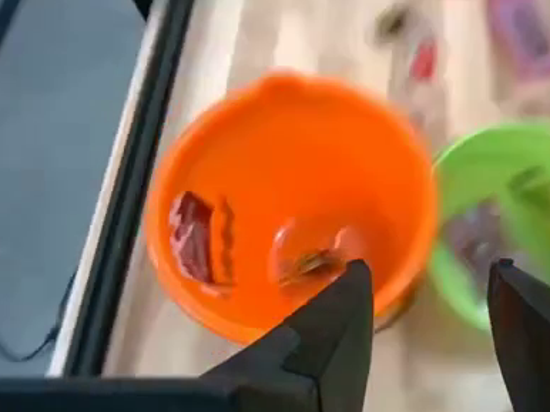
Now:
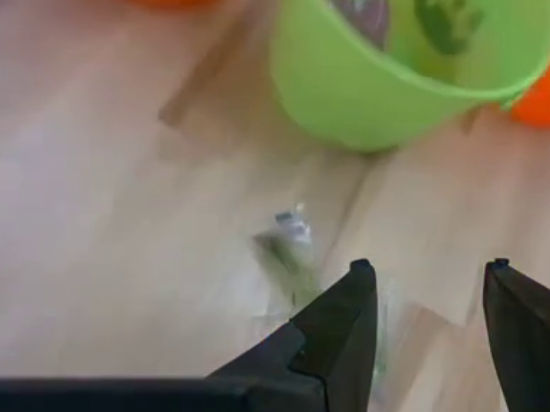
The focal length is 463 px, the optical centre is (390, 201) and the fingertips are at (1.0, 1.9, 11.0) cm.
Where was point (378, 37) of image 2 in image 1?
[495, 230]
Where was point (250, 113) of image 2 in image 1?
[449, 343]
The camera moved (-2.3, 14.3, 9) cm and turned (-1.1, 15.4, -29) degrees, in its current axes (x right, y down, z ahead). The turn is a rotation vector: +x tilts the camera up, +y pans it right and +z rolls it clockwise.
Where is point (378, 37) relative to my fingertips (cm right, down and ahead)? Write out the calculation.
Match in image 1: (495, 230)
Lens distortion: small
Corrected for the turn = (495, 230) rotated by (1.1, -15.4, 29) degrees = (350, 237)
Parallax in y = 237 - 37 = 200 px
Pixels from centre = 237 - 201 = 36 px
Depth = (focal length × move down - pixels from centre × move ahead) / parallax = (463 × 14.3 - 36 × 9) / 200 = (6620.9 - 324) / 200 = 6296.9 / 200 = 31.5 cm
Right of the camera = (x - centre x) × depth / focal length = (378 - 390) × 31.5 / 463 = -0.8 cm
Down from the camera = (y - centre y) × depth / focal length = (37 - 201) × 31.5 / 463 = -11.2 cm
From the fingertips = (right, down, depth) - fingertips = (-0.8, -11.2, 31.5) - (1.0, 1.9, 11.0) = (-1.8, -13.1, 20.5) cm
Between the fingers? no
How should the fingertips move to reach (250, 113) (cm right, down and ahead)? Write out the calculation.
Match in image 1: (449, 343)
Lens distortion: small
Corrected for the turn = (449, 343) rotated by (1.1, -15.4, 29) degrees = (253, 316)
Parallax in y = 316 - 113 = 203 px
Pixels from centre = 316 - 201 = 115 px
Depth = (focal length × move down - pixels from centre × move ahead) / parallax = (463 × 14.3 - 115 × 9) / 203 = (6620.9 - 1035) / 203 = 5585.9 / 203 = 27.5 cm
Right of the camera = (x - centre x) × depth / focal length = (250 - 390) × 27.5 / 463 = -8.3 cm
Down from the camera = (y - centre y) × depth / focal length = (113 - 201) × 27.5 / 463 = -5.2 cm
From the fingertips = (right, down, depth) - fingertips = (-8.3, -5.2, 27.5) - (1.0, 1.9, 11.0) = (-9.3, -7.1, 16.5) cm
Between the fingers? no
